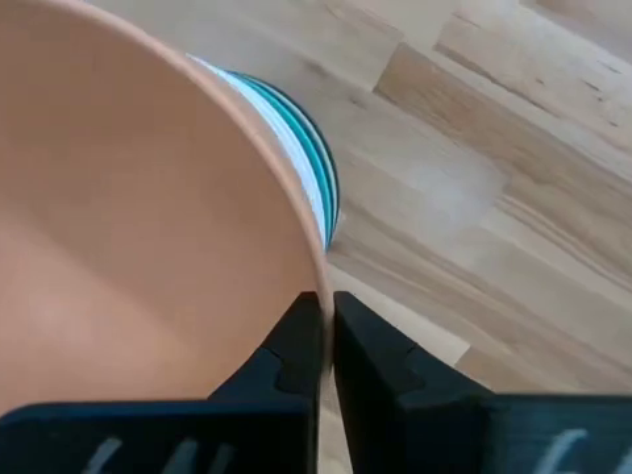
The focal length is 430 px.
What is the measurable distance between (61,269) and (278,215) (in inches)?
3.39

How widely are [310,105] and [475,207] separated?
0.146 metres

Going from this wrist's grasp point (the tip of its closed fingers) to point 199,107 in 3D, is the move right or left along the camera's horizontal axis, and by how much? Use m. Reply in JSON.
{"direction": "left", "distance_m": 0.032}

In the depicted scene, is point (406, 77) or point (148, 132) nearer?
point (148, 132)

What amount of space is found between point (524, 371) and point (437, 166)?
190 mm

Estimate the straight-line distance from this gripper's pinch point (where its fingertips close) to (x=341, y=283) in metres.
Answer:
0.260

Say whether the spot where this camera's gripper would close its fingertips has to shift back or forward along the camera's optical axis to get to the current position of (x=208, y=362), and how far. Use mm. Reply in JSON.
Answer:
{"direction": "forward", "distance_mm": 31}

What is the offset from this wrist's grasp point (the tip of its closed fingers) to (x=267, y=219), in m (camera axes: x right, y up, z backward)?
(-0.016, 0.024, -0.007)

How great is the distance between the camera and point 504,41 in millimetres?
292

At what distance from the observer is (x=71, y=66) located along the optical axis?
102 millimetres

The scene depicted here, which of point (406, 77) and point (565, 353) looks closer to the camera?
point (406, 77)

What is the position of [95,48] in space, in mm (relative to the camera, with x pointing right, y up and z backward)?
(-52, 44, -97)

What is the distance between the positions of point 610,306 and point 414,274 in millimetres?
146

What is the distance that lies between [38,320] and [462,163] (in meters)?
0.283

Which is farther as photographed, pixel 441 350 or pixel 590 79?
pixel 441 350

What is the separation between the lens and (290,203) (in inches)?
3.58

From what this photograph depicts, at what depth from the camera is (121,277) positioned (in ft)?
0.473

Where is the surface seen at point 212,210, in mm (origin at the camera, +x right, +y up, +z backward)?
(-31, 8, -127)

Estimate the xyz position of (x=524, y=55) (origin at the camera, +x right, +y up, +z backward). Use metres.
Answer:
(0.137, 0.120, -0.293)

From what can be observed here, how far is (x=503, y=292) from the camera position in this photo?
0.349 meters

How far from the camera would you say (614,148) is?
30.3 cm

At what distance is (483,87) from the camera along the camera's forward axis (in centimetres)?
30.3

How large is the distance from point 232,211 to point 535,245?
0.924 feet

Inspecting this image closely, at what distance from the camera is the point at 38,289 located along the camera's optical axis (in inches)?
5.63

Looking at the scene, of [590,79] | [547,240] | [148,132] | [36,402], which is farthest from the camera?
[547,240]

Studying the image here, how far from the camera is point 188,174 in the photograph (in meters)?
0.123

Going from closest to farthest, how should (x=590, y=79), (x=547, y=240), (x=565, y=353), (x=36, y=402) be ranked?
1. (x=36, y=402)
2. (x=590, y=79)
3. (x=547, y=240)
4. (x=565, y=353)
